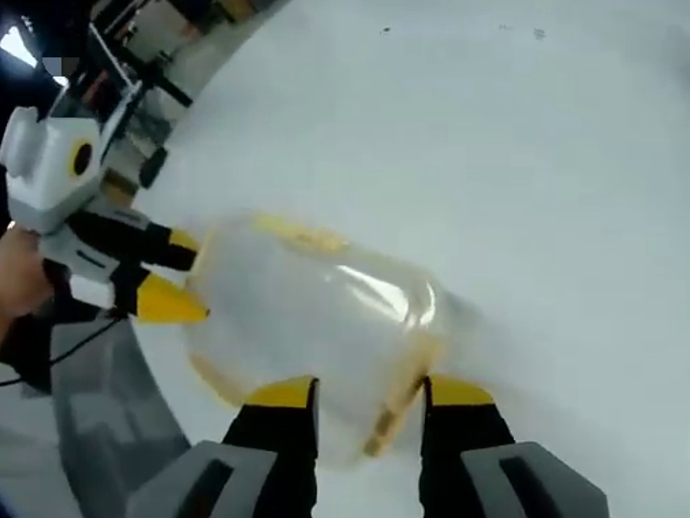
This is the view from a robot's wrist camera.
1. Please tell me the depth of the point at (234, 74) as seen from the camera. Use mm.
approx. 514 millimeters
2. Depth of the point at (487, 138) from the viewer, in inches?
approx. 7.8 inches
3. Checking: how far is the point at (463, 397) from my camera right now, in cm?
approx. 8.5 centimeters
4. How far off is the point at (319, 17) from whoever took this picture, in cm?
approx. 43.7 centimeters
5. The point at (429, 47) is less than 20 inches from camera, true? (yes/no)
yes
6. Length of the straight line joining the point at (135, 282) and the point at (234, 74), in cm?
approx. 57.1 centimeters
